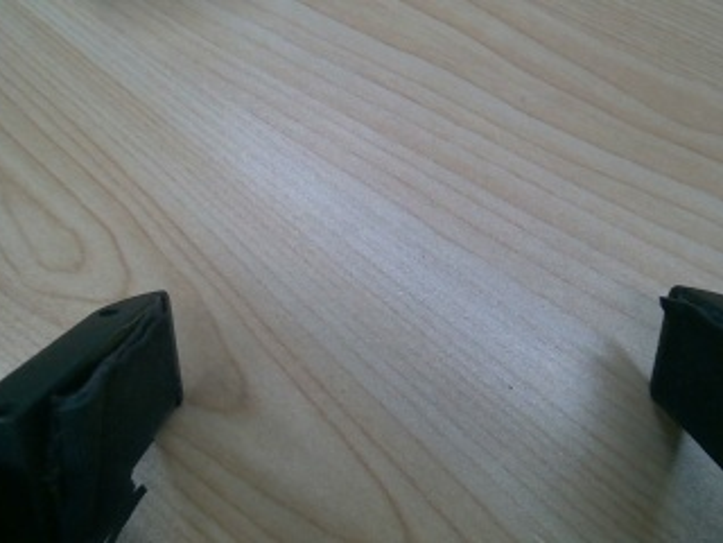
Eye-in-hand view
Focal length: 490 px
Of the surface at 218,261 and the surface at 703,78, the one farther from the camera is the surface at 703,78.
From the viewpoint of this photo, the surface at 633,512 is 3 inches away.
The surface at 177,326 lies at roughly 4 inches from the camera.
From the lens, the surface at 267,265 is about 4 inches away.
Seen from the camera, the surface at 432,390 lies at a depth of 4 inches.
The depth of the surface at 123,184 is 5 inches.
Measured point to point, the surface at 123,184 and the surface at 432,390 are 3 inches apart.
